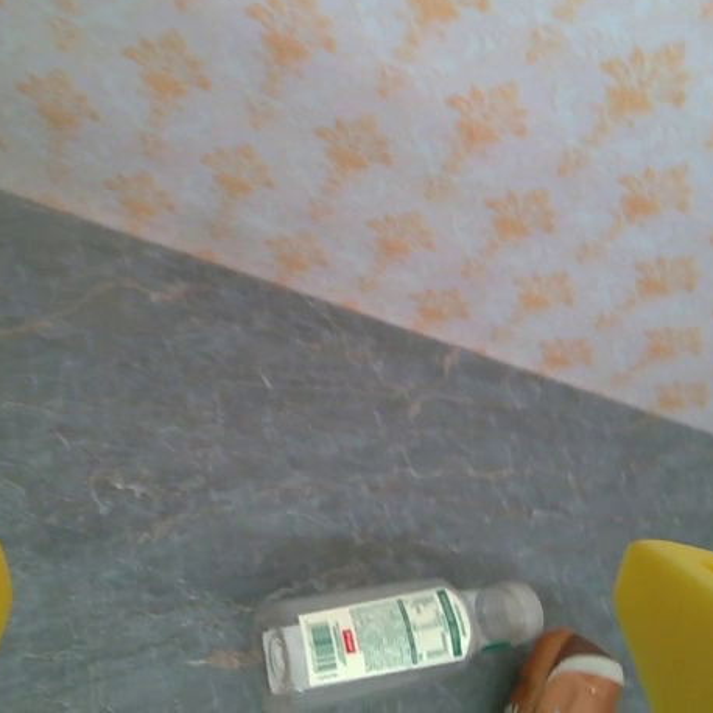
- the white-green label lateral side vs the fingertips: Right.
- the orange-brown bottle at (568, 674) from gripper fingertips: 399 millimeters.
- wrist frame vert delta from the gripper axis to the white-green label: 249 millimeters down.
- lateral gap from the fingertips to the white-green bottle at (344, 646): 20 millimeters to the right.
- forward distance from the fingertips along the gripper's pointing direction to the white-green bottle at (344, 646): 170 millimeters.
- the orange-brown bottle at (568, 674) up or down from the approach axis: Down.
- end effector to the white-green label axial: 189 millimeters.
